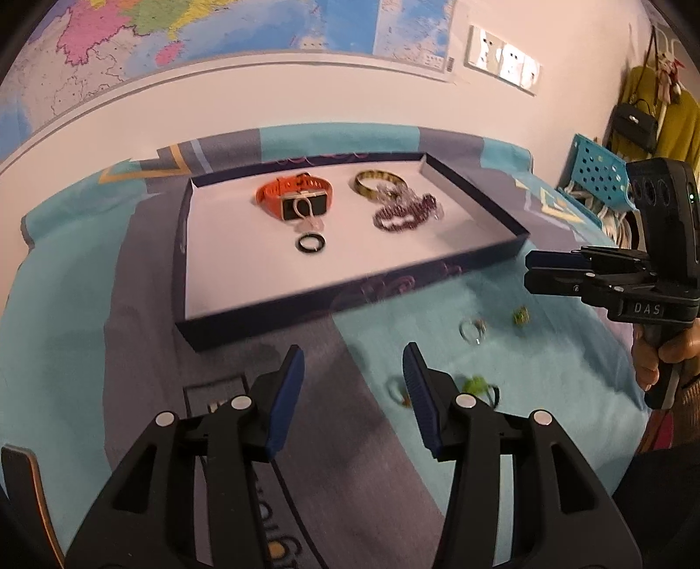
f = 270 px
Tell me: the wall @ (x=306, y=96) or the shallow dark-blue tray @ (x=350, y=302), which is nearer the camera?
the shallow dark-blue tray

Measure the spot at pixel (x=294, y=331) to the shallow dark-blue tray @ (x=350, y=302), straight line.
My estimate is 39 mm.

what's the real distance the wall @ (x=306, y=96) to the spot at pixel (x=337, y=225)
Roughly 219 mm in a straight line.

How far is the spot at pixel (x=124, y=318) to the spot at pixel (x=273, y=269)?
Best guess: 124 mm.

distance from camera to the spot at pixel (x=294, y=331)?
I'd estimate 160 mm.

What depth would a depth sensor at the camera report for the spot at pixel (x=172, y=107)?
Looks like 230 mm.

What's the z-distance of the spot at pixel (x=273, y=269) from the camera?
Close to 190 mm.

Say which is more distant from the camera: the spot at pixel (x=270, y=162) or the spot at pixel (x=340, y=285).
That's the spot at pixel (x=270, y=162).

